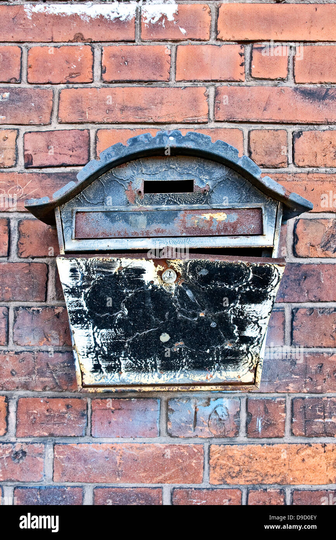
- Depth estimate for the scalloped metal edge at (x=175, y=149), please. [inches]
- 28.8 in
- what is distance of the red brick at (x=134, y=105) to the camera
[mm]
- 912 mm
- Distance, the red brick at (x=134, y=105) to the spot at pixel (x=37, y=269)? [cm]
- 31.9 cm
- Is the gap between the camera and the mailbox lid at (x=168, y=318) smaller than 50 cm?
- no
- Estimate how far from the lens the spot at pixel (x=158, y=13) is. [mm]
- 916 mm
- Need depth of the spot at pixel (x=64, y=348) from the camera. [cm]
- 89.7 cm
